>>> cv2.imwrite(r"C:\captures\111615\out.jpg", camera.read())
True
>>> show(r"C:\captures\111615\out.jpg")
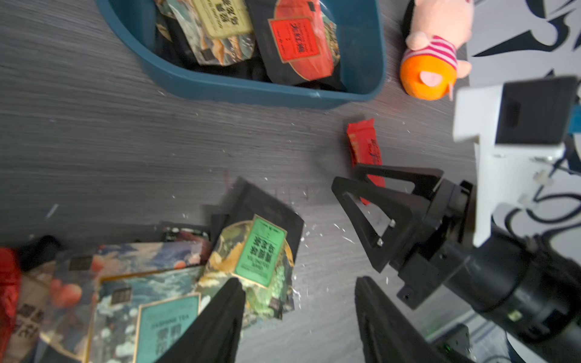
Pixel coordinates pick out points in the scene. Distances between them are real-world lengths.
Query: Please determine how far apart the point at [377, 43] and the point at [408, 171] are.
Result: That's roughly 14.7 cm.
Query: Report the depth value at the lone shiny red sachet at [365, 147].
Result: It's 28.2 cm away.
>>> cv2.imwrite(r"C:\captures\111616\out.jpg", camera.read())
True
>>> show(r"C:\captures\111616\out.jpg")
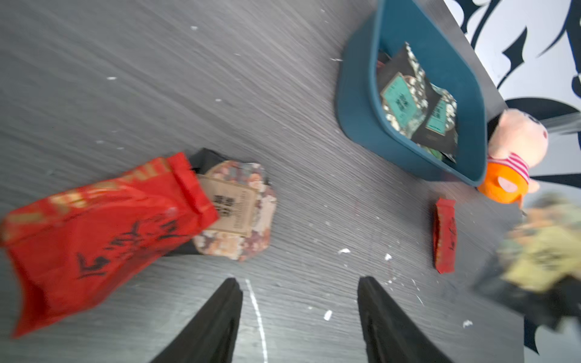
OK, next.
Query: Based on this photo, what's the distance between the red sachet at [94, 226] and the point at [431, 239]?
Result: About 38.8 cm, straight-line.
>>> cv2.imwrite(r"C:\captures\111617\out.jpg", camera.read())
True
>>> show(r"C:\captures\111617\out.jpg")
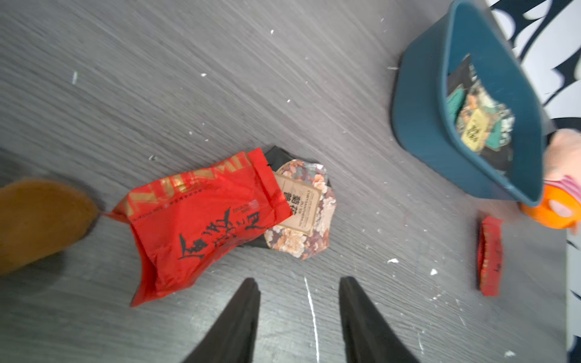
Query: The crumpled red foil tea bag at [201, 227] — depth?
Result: Roughly 11.4 cm from the viewpoint.
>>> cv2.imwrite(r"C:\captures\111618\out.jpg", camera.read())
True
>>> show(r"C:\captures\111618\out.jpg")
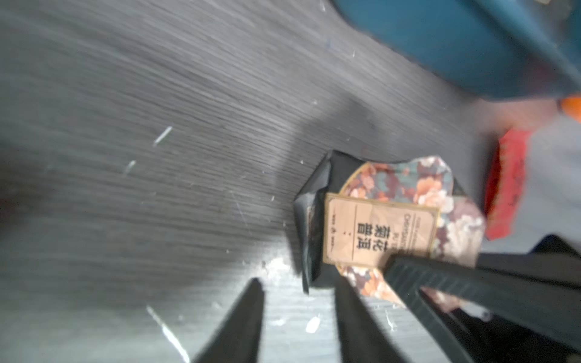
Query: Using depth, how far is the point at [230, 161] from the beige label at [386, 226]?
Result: approx 8.1 cm
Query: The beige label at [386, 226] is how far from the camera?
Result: The depth is 9.5 cm.
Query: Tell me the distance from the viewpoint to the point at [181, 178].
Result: Looks like 9.4 cm.
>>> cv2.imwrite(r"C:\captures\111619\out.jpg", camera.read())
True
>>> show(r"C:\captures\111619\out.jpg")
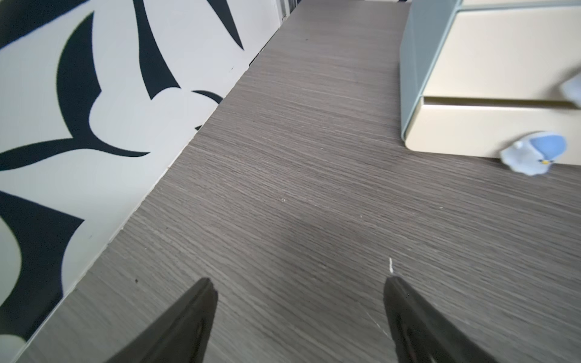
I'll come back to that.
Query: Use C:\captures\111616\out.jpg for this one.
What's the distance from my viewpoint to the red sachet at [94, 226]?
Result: It's 10.8 cm away.
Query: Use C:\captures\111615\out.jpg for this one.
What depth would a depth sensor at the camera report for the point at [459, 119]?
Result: I'd say 11.8 cm.
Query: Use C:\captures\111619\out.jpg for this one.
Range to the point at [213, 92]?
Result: That's 32.8 cm.
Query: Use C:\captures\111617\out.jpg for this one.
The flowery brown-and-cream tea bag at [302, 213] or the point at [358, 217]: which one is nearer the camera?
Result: the flowery brown-and-cream tea bag at [302, 213]
